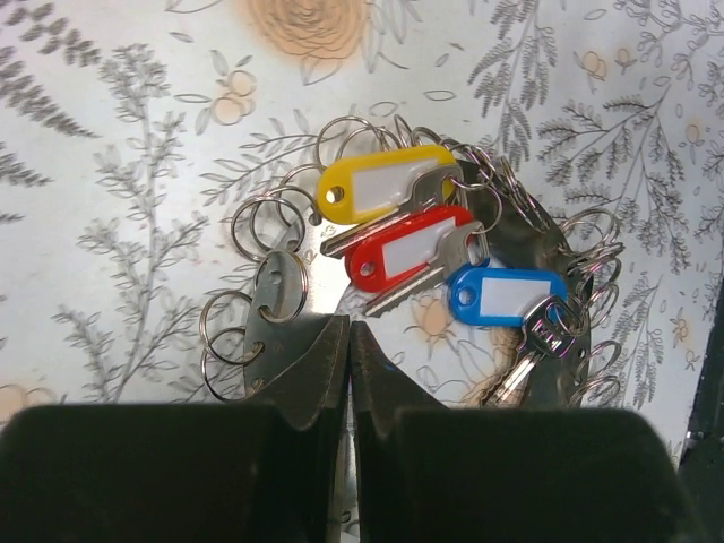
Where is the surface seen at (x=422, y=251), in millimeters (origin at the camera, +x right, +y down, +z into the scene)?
(24, -8, 152)

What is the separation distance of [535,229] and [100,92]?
155 millimetres

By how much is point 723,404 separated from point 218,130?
271mm

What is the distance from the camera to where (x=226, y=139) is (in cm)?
14.0

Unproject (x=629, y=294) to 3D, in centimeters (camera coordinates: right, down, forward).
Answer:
(12.5, 0.9, 19.9)

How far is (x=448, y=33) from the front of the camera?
168 millimetres

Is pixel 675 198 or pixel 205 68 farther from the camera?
pixel 675 198

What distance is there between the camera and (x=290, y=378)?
0.093 meters

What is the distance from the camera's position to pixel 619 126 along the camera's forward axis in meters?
0.197

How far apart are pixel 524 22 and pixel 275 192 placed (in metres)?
0.127

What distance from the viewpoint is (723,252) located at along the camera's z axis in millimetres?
221

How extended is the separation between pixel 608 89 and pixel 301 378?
19.2 cm

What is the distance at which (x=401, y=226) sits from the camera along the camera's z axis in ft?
0.479

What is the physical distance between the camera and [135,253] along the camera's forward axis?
0.430 feet

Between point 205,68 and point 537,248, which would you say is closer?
point 205,68

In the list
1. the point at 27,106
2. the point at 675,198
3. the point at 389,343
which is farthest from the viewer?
the point at 675,198

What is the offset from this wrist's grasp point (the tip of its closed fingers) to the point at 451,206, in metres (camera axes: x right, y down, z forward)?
(0.035, -0.042, 0.002)

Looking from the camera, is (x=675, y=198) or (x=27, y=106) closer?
(x=27, y=106)

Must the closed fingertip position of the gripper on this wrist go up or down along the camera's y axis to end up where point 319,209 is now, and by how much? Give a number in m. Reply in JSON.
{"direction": "up", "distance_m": 0.039}

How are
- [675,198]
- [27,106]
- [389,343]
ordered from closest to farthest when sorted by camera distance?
1. [27,106]
2. [389,343]
3. [675,198]

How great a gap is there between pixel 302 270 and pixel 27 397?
0.278 ft

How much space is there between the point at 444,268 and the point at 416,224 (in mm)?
20

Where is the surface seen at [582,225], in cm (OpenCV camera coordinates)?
(9.8, -2.1, 19.0)

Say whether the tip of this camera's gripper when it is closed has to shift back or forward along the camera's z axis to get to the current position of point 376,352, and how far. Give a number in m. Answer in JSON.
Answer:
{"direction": "back", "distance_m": 0.039}

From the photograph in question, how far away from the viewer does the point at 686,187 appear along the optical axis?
0.212 meters

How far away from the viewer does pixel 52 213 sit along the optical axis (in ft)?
0.407

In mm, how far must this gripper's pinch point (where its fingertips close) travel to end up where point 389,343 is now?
18
